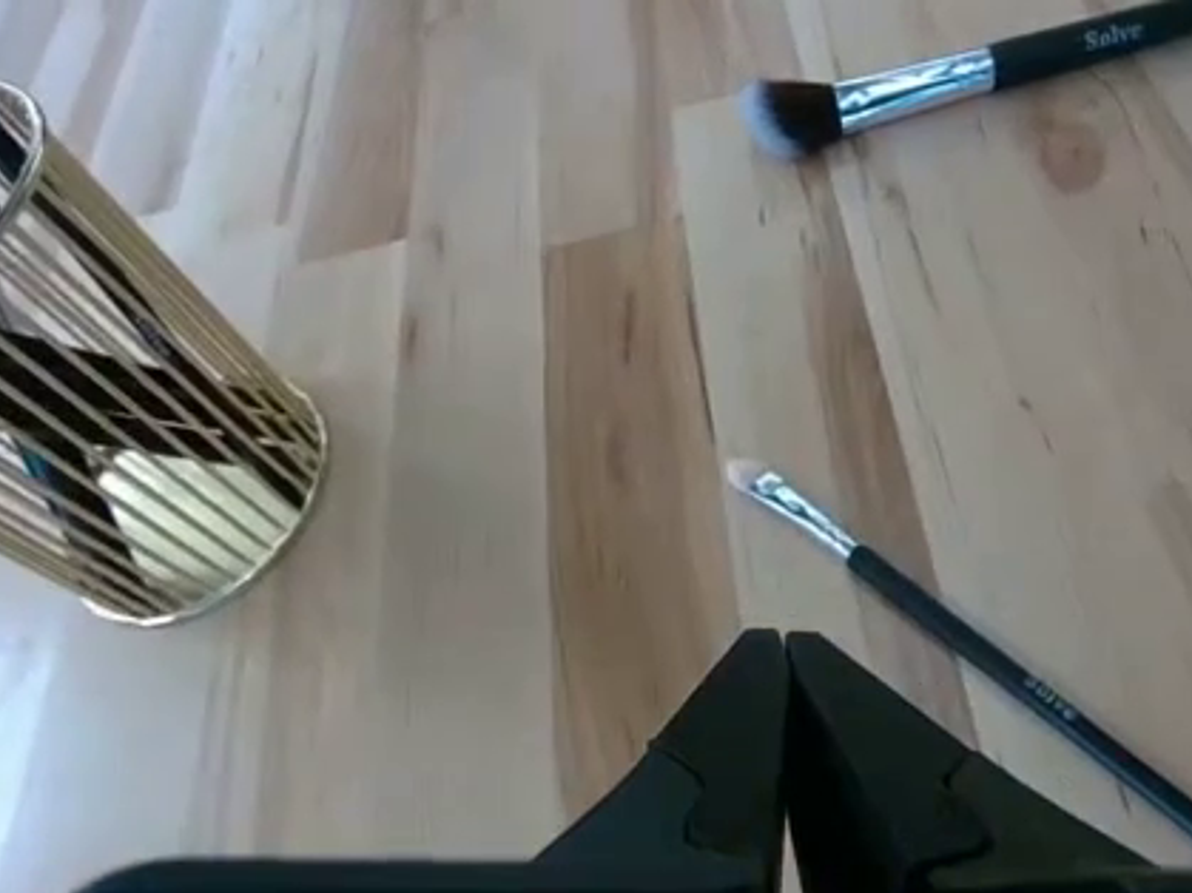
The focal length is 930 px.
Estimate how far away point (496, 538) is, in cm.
22.6
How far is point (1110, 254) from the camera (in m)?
0.23
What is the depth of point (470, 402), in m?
0.25
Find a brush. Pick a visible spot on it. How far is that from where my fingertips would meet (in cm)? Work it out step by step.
Where the fingertips would meet: at (798, 683), depth ≈ 11.0 cm
Brush: at (803, 115), depth ≈ 26.5 cm
Forward = object depth - fingertip depth = 26.5 - 11.0 = 15.5 cm
Right of the fingertips ≈ 1.6 cm
Down from the fingertips ≈ -13.7 cm
Straight-line distance = √(forward² + right² + down²) = √(15.5² + 1.6² + (-13.7)²) = 20.7 cm
